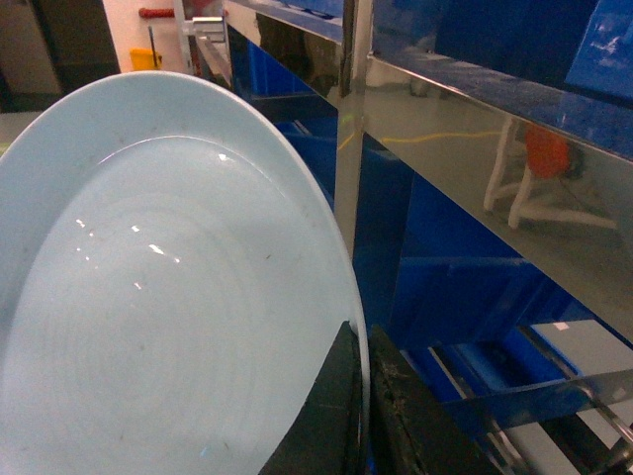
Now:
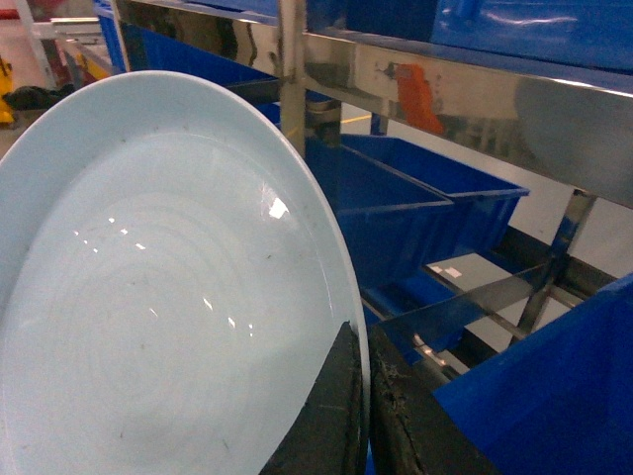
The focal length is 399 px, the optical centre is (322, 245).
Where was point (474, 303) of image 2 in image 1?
[579, 392]
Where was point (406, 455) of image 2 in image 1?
on the gripper
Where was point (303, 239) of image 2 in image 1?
moved
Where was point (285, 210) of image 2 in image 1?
moved
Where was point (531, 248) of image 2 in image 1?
out of view
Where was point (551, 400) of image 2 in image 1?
out of view
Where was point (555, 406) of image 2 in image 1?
out of view
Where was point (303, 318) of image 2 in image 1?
moved
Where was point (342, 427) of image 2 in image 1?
on the gripper
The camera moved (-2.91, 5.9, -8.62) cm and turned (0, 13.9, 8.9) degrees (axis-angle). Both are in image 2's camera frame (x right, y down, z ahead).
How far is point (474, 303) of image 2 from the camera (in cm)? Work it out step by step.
Match in image 1: (579, 392)
Lens distortion: small
With the camera's turn undone = (579, 392) rotated by (0, -13.9, -8.9) degrees = (475, 345)
Parallax in y = 345 - 303 = 42 px
Pixels from centre = 345 - 245 = 100 px
Depth = (focal length × move down - pixels from centre × move ahead) / parallax = (399 × 5.9 - 100 × (-8.62)) / 42 = (2354.1 - (-862)) / 42 = 3216.1 / 42 = 76.6 cm
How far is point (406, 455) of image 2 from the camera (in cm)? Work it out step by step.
Match in image 1: it moves with the camera, so can't triangulate
Depth ≈ 6.5 cm
